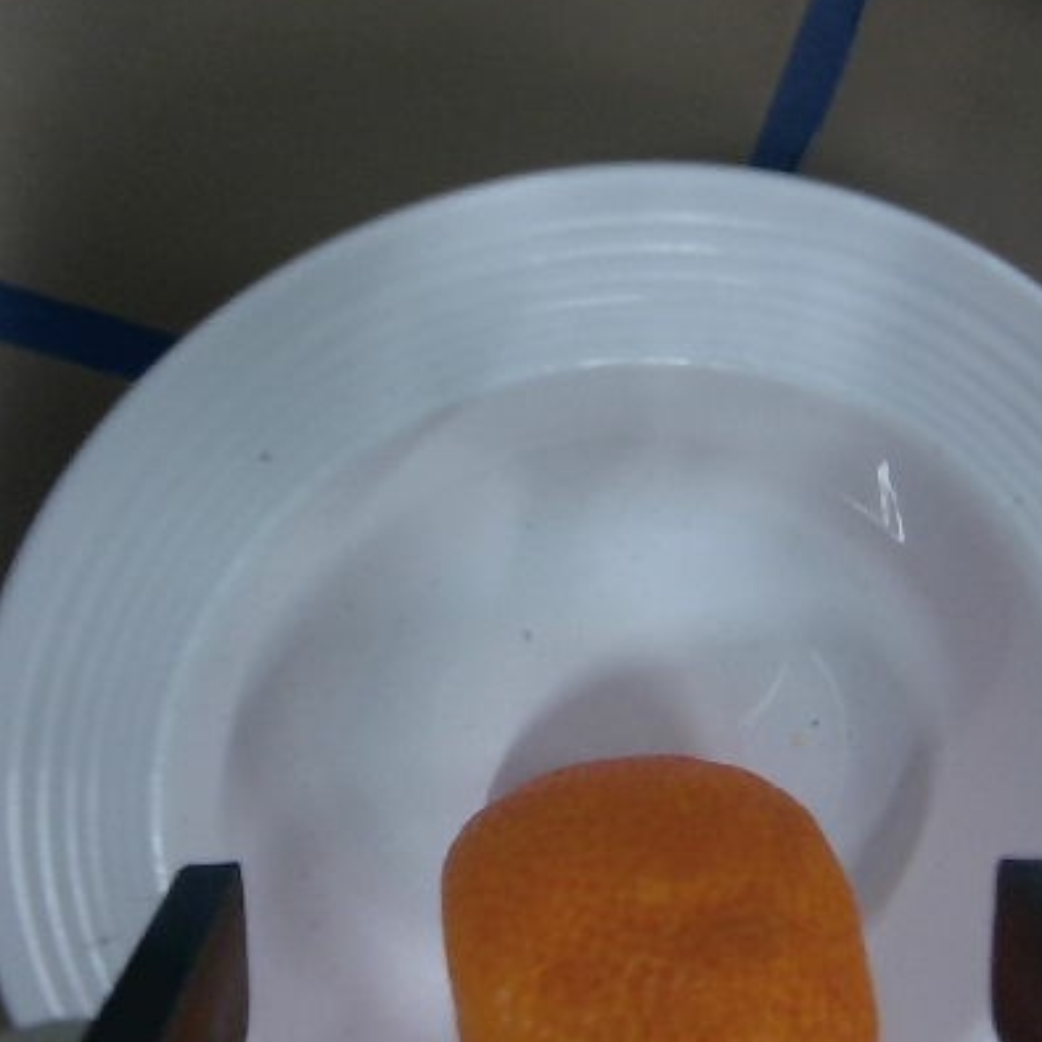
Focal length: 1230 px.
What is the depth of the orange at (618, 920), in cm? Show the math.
True size ≈ 6.5 cm
Edge pixels: (445, 920), (860, 920)
Size in the image = 860 - 445 = 415 px
Depth = focal length · true size / size in the image = 1230 · 6.5 / 415 = 19.3 cm
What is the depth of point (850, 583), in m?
0.229
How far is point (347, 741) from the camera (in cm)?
22.7
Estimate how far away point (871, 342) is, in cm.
19.9
